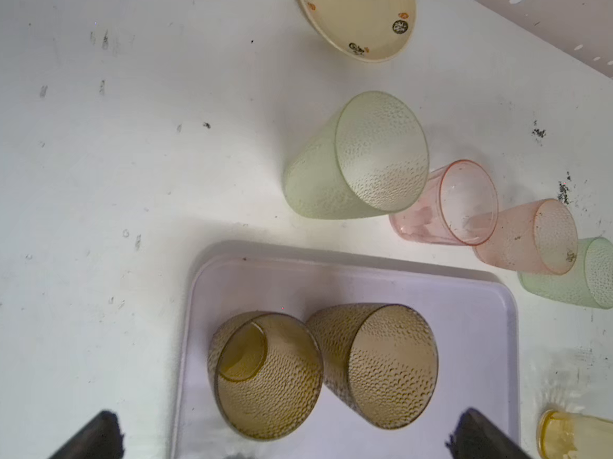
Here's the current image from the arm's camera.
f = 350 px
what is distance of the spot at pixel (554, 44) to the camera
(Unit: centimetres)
57.2 centimetres.

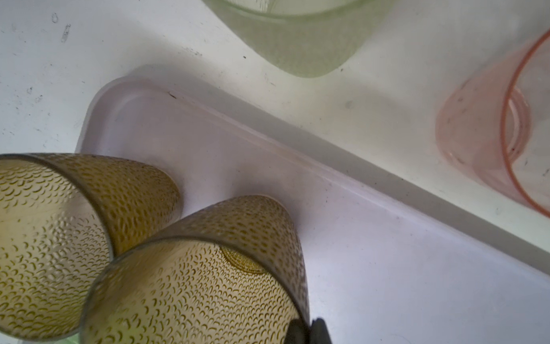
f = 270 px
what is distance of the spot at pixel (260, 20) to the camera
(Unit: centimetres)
6.4 centimetres.

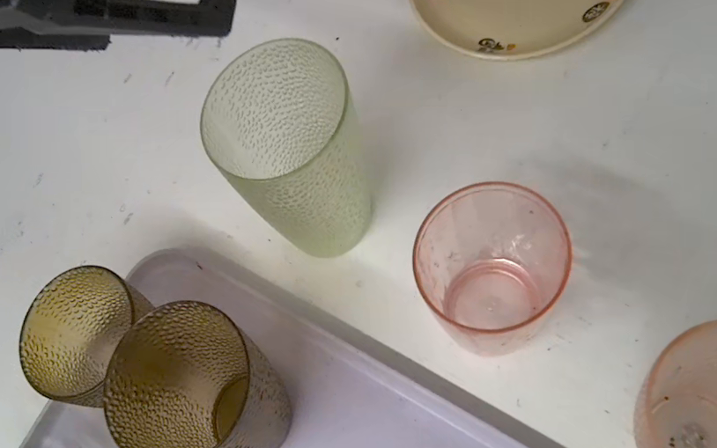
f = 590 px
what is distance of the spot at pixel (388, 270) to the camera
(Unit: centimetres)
38.2 centimetres.

